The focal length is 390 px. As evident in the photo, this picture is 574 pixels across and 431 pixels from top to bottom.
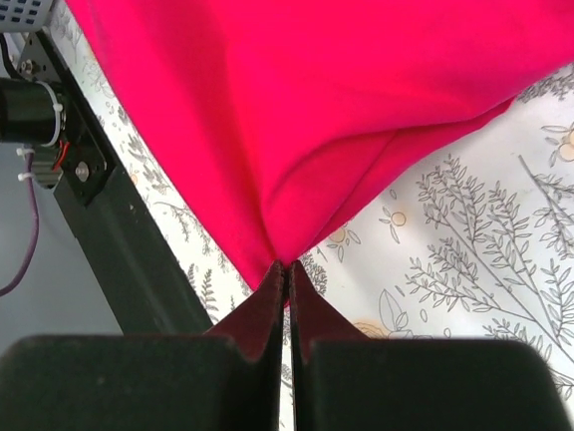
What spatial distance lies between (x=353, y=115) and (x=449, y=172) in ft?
0.250

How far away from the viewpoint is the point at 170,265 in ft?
1.127

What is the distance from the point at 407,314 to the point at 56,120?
37.3 centimetres

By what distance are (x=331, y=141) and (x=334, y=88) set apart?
0.090ft

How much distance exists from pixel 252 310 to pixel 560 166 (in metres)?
0.167

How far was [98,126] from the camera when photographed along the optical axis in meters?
0.389

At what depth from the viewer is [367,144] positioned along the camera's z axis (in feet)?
0.542

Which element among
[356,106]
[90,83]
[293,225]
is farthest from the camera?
[90,83]

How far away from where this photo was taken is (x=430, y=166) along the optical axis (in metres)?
0.212

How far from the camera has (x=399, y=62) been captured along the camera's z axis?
17.3 cm

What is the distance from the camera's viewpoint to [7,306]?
0.557 m

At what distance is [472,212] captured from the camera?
203 mm

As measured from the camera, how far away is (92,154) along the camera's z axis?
0.386 metres

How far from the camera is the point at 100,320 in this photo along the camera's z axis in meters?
0.420

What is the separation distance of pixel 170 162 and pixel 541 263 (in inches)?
7.09

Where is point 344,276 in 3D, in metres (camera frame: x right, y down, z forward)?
(0.037, 0.039, 0.249)

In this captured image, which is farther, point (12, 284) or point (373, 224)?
point (12, 284)

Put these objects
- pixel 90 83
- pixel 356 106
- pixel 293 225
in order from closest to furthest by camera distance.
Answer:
pixel 293 225 → pixel 356 106 → pixel 90 83

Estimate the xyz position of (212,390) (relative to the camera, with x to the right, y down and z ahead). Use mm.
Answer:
(-6, 15, 33)

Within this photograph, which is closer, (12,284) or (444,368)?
(444,368)

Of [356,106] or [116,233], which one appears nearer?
[356,106]

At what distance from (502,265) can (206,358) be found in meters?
0.203

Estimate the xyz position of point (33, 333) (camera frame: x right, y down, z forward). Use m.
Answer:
(-0.337, 0.157, 0.518)
